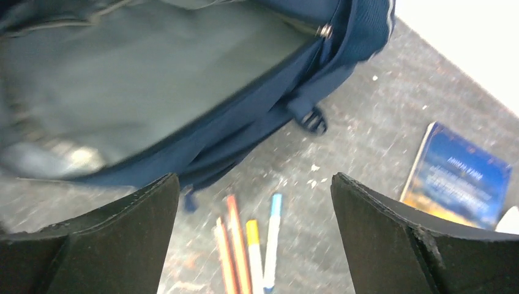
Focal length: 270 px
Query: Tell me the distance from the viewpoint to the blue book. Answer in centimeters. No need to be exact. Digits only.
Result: 41
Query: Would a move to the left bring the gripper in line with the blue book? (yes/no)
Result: no
